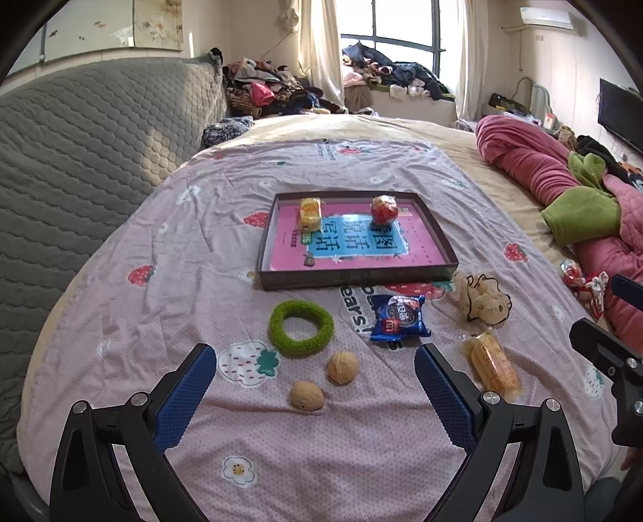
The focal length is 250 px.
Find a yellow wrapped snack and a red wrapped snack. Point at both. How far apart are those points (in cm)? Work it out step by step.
Yellow wrapped snack: at (310, 211), depth: about 44.8 cm
Red wrapped snack: at (383, 209), depth: about 41.5 cm
Gap in the image plane: about 12.9 cm
Depth gap = 44.8 - 41.5 = 3.3 cm
Total distance = sqrt(gap in the image plane^2 + depth gap^2) = sqrt(12.9^2 + 3.3^2) = 13.3 cm
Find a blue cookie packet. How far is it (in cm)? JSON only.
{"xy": [397, 318], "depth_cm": 28.5}
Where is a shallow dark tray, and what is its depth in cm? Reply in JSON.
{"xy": [354, 276], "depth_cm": 34.9}
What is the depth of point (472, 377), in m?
0.230
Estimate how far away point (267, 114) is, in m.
1.514
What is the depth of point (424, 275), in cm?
34.9
